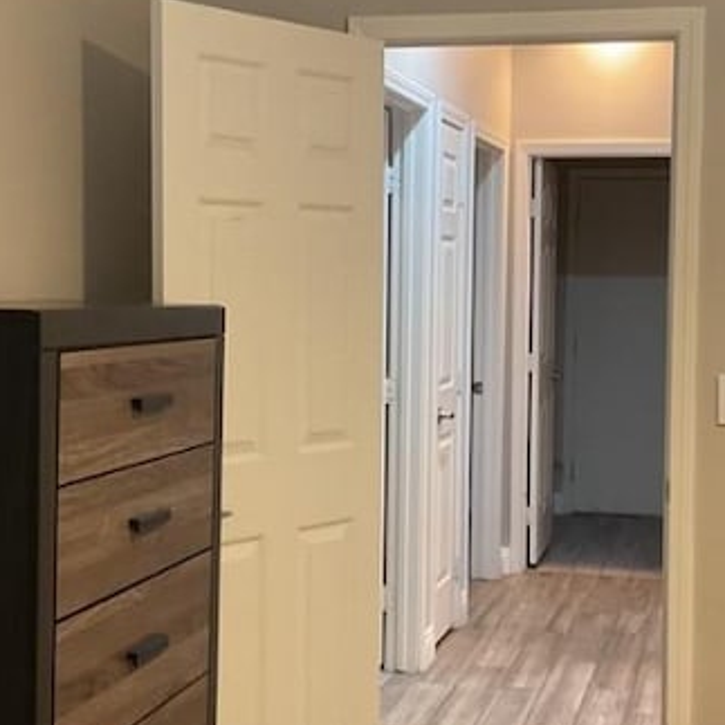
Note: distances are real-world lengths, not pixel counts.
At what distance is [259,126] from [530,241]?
3.48m

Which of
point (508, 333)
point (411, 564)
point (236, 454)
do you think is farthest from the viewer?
point (508, 333)

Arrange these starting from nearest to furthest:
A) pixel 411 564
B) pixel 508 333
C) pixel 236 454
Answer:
pixel 236 454 < pixel 411 564 < pixel 508 333

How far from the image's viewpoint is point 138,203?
138 inches

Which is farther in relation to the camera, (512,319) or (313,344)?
(512,319)

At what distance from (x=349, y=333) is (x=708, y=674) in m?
1.20

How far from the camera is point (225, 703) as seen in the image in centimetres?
304

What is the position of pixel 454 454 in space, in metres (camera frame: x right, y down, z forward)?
(0.38, 0.38, 5.54)

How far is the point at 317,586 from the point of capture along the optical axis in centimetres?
324

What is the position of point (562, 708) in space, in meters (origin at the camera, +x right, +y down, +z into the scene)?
(0.66, 1.15, 4.46)

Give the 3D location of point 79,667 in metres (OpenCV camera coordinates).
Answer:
(-0.45, 0.48, 2.16)

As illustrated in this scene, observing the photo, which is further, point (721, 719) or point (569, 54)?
point (569, 54)

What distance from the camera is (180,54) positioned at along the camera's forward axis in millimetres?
2871

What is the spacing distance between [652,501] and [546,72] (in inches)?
115

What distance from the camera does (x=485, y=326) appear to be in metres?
6.11

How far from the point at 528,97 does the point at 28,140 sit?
12.5ft

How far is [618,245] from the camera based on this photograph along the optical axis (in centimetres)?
794

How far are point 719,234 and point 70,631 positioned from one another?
5.93 ft

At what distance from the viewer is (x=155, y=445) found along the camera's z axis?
7.86ft

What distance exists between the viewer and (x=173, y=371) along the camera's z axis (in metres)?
2.46

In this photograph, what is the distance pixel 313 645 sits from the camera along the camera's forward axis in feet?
10.6

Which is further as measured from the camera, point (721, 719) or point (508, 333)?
point (508, 333)

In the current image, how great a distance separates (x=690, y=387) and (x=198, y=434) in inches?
49.1
